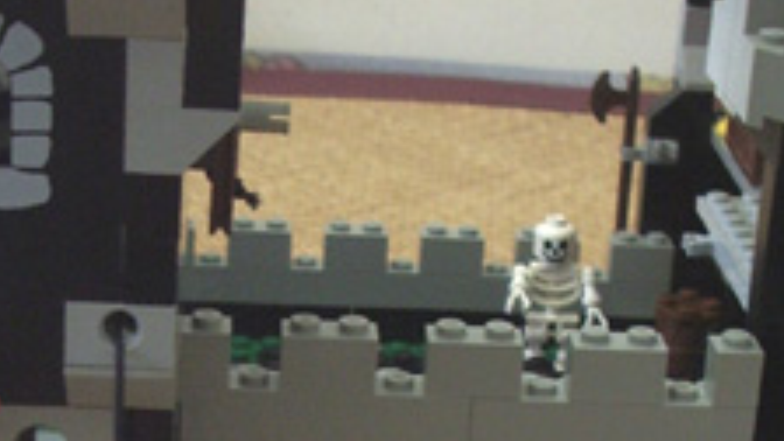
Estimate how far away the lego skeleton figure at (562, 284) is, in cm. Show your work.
Opposite edges: (520, 238), (565, 360)
True span ≈ 3.1 cm
Span in the image = √((565 − 520)² + (360 − 238)²) = 130 px
Focal length ≈ 2260 px
Distance = focal length × true span ÷ span in the image = 2260 × 3.1 ÷ 130 = 53.9 cm
